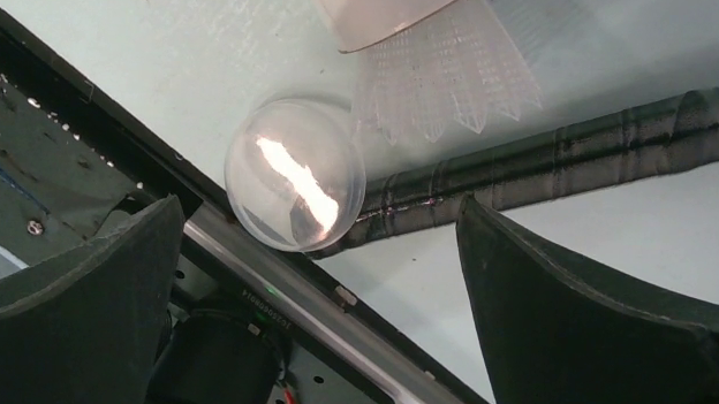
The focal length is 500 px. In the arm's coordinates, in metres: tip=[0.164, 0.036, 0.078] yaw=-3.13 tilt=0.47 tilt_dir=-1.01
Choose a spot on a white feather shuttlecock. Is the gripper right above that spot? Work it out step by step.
White feather shuttlecock: at (446, 73)
Going straight down, the gripper lands at: (361, 117)
Error right in the picture: about 0.032 m
Error up in the picture: about 0.023 m
Picture right, in the arm's axes = (cos(yaw), sin(yaw)) = (cos(-3.13), sin(-3.13)) = (-1.000, -0.012)
Picture up, in the arm's axes = (-sin(yaw), cos(yaw)) = (0.012, -1.000)
Move = error right * picture right + error up * picture up = 0.032 * (-1.000, -0.012) + 0.023 * (0.012, -1.000) = (-0.032, -0.023) m
New position = tip + move = (0.164, 0.036) + (-0.032, -0.023) = (0.132, 0.013) m
Length of the move = sqrt((-0.032)^2 + (-0.023)^2) = 0.039 m
Lined up (within 0.02 m)? 0.039 >= 0.02, so no
